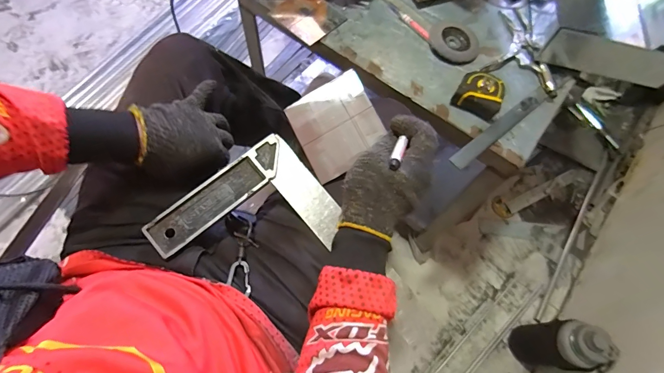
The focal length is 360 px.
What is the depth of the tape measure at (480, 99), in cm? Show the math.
Endpoints: (458, 85), (501, 104)
Real span ≈ 7.7 cm
Span in the image = √((501 − 458)² + (104 − 85)²) = 47 px
Depth = focal length × real span ÷ span in the image = 360 × 7.7 ÷ 47 = 59.0 cm
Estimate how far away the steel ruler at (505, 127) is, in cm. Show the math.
Endpoints: (454, 165), (543, 91)
Real span ≈ 18.9 cm
Span in the image = √((543 − 454)² + (165 − 91)²) = 116 px
Depth = focal length × real span ÷ span in the image = 360 × 18.9 ÷ 116 = 58.7 cm
